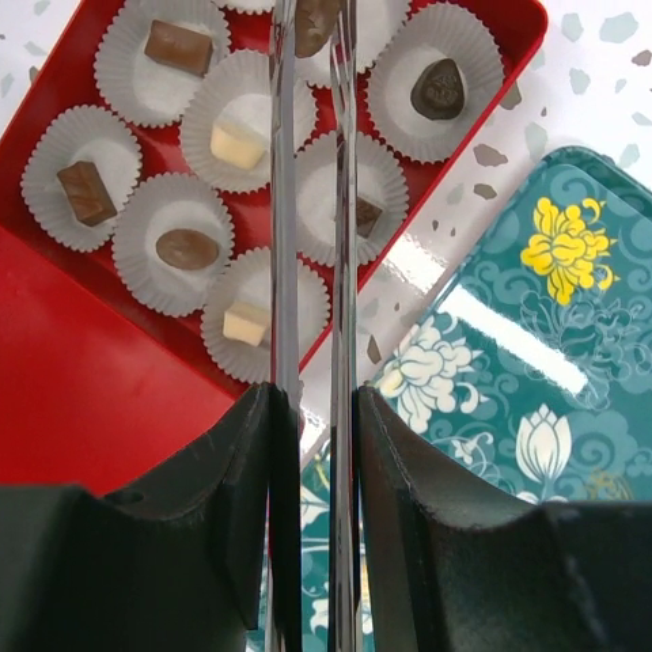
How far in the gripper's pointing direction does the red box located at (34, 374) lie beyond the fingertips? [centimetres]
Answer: 12.6 cm
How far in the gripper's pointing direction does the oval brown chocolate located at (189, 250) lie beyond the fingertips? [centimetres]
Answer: 15.7 cm
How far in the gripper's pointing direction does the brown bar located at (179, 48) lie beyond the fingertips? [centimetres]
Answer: 23.9 cm
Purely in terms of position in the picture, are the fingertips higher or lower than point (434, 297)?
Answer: Lower
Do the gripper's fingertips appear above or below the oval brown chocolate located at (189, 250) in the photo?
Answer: Below
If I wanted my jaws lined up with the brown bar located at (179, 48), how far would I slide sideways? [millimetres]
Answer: Left: 79 mm
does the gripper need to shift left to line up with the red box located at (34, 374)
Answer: Yes
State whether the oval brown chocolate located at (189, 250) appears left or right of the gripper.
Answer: Left
